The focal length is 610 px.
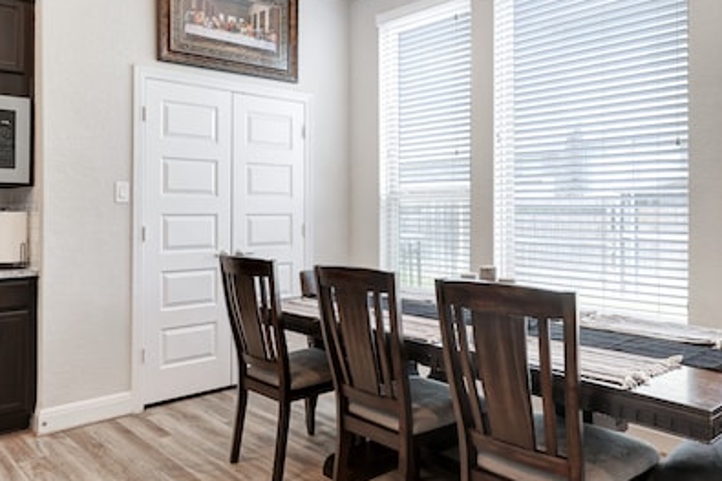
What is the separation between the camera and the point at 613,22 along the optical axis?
3241 mm

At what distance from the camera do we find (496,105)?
12.6 ft

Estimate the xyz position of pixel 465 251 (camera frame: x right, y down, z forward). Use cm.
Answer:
(71, 7, 414)

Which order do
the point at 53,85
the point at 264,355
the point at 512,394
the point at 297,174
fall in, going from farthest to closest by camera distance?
the point at 297,174 > the point at 53,85 > the point at 264,355 > the point at 512,394

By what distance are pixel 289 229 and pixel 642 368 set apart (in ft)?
10.2

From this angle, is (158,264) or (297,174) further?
(297,174)

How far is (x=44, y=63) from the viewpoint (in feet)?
11.1

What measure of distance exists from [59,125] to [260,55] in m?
1.49

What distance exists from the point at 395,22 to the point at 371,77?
0.46m

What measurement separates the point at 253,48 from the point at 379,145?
1.17m

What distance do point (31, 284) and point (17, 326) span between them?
23 centimetres

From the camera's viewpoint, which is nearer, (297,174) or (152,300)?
(152,300)

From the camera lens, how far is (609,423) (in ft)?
9.22

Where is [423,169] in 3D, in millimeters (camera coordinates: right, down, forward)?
(453, -521, 4415)

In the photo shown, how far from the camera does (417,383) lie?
268 cm

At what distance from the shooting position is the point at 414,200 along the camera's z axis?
177 inches

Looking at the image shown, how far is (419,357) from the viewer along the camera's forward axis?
2196mm

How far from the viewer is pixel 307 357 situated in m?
3.04

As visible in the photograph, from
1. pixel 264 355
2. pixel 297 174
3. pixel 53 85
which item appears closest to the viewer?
pixel 264 355

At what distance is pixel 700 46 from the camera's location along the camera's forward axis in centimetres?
285

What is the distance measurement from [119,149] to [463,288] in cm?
267

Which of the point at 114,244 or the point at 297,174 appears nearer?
the point at 114,244

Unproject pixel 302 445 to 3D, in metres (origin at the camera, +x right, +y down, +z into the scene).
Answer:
(-0.30, 1.06, 3.26)
